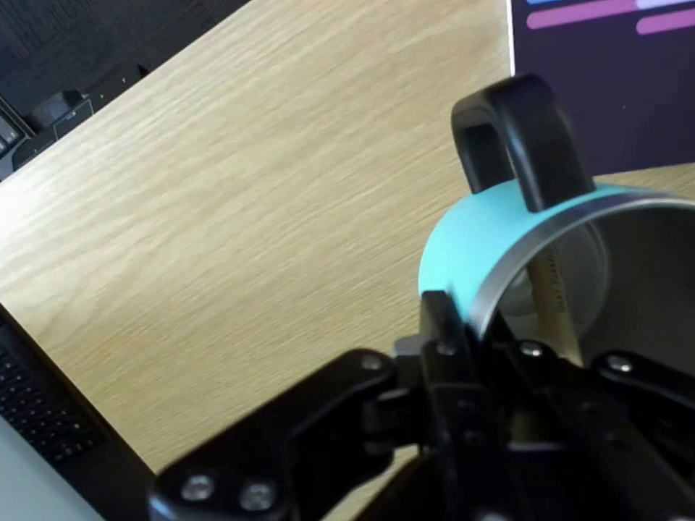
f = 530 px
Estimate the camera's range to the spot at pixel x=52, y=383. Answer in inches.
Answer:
24.8 inches
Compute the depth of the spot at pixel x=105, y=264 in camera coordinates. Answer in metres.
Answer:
0.390 metres
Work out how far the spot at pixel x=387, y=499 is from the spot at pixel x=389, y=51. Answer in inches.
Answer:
11.9 inches
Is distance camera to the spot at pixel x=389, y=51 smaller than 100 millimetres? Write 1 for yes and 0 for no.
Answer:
0
